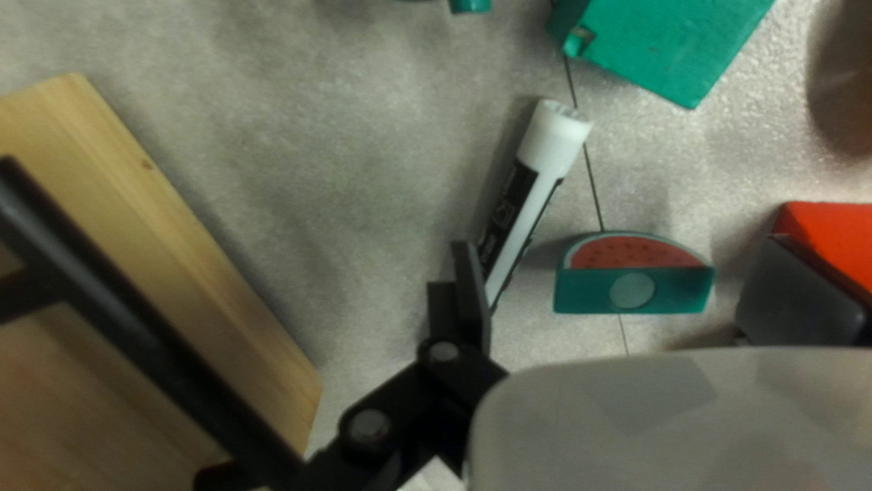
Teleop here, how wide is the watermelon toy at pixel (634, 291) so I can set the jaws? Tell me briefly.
Just about 2.9 cm.

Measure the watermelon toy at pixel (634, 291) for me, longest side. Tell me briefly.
5.2 cm end to end.

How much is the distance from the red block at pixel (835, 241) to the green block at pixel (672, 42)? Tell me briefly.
About 9.8 cm apart.

